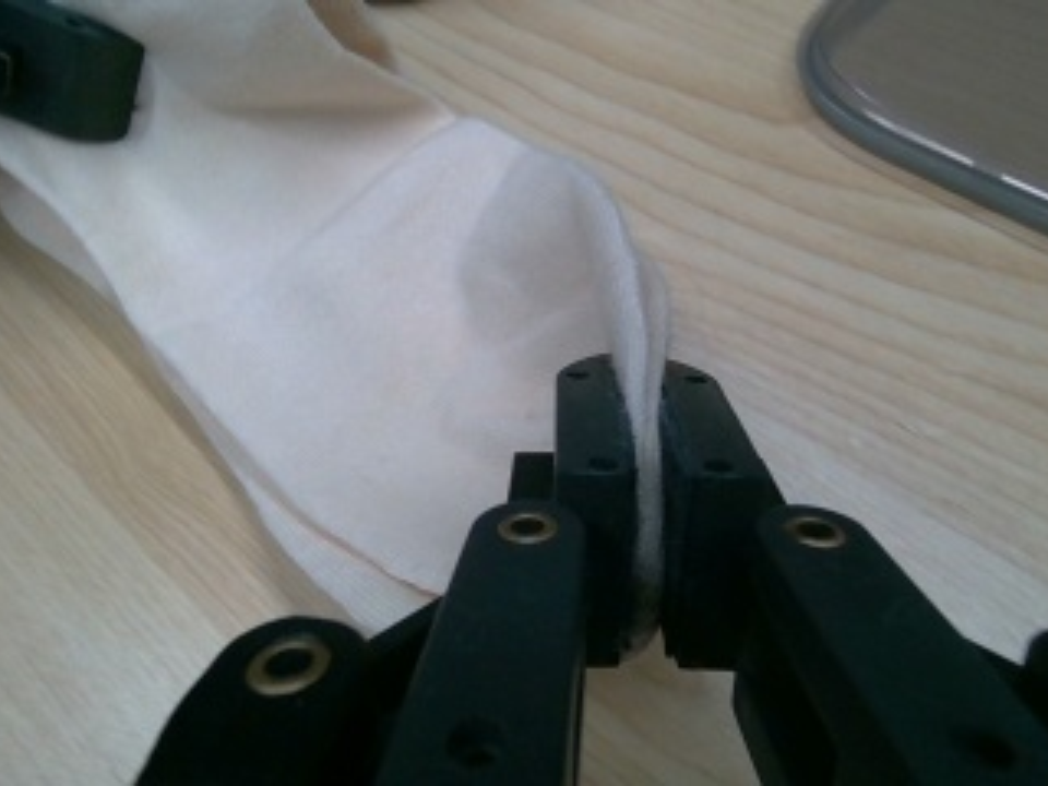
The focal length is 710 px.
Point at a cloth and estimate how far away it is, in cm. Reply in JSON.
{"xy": [361, 263], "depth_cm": 13.6}
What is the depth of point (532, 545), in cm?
6.7
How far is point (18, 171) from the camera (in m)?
0.14
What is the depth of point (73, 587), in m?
0.12
